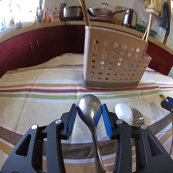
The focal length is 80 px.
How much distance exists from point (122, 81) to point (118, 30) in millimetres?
513

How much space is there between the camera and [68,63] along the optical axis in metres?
0.33

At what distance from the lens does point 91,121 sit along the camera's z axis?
101mm

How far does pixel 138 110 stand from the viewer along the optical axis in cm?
16.5

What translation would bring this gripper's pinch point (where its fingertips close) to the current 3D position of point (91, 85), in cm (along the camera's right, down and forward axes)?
(0.7, -3.6, 7.6)

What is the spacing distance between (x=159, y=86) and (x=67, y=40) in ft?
2.79

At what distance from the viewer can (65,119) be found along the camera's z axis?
8.3 centimetres

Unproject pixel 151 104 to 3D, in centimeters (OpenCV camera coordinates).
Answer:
(18.8, 5.2, 17.8)

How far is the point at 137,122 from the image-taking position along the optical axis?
0.459 feet

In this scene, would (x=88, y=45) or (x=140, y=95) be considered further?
(x=140, y=95)

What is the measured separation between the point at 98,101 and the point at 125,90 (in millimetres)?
128

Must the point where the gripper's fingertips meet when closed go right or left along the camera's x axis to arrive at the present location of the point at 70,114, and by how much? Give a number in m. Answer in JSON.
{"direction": "left", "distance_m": 0.024}

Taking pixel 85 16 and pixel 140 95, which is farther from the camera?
pixel 140 95

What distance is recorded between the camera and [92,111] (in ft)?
0.35

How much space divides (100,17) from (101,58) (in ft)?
2.56

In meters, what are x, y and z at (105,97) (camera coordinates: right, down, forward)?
(0.046, 0.027, 0.190)

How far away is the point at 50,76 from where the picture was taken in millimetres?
234

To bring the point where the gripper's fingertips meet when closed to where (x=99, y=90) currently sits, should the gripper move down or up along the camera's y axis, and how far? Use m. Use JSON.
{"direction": "up", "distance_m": 0.024}

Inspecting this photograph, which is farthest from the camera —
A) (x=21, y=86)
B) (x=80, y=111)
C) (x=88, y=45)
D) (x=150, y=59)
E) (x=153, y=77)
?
(x=153, y=77)

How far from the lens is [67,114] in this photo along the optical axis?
9.1 cm

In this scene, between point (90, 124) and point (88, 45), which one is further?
point (88, 45)

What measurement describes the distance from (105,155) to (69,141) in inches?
2.62

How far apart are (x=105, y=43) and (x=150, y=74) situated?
33.1 cm

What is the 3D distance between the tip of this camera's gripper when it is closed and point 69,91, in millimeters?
84

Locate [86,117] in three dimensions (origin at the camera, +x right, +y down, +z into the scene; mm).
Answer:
(0, 41, 105)

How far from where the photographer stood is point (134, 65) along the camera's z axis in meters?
0.17

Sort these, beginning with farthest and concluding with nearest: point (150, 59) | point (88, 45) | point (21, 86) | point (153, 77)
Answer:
point (153, 77) > point (21, 86) > point (150, 59) > point (88, 45)
